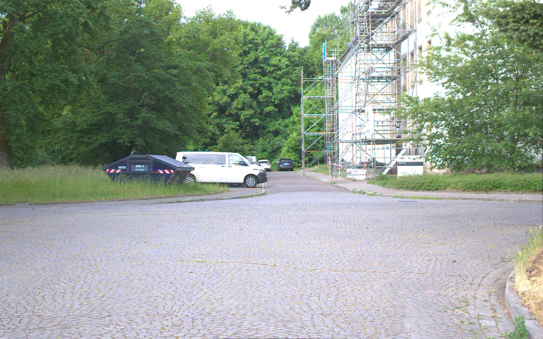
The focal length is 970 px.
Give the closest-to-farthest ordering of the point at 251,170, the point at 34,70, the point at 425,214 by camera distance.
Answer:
the point at 425,214 → the point at 251,170 → the point at 34,70

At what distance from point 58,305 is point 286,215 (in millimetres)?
14270

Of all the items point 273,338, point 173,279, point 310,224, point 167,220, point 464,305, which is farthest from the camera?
point 167,220

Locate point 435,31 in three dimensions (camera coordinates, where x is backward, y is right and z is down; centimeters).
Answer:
(-5318, 910, -736)

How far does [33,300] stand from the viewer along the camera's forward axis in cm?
1057

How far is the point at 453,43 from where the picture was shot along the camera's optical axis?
48.0m

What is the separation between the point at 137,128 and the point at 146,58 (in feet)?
20.2

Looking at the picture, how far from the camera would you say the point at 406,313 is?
9538mm

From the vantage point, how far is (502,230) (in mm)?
19745

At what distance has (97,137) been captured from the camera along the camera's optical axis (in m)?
69.7

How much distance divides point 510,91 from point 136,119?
34.9 meters

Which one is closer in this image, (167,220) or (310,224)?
(310,224)

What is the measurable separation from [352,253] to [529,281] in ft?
15.1

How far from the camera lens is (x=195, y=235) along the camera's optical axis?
1868 centimetres

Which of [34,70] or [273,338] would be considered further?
[34,70]

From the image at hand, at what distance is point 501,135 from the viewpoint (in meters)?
43.4

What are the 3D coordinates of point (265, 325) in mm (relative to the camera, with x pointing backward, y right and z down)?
(-8748, -40, 1430)

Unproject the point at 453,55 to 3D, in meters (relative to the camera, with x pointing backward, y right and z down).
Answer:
(-48.01, 9.11, -5.45)

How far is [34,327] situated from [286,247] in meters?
7.58

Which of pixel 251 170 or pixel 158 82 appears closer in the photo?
pixel 251 170

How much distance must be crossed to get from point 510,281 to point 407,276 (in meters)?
1.29

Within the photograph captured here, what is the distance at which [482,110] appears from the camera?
40.7 metres

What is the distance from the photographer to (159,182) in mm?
39509
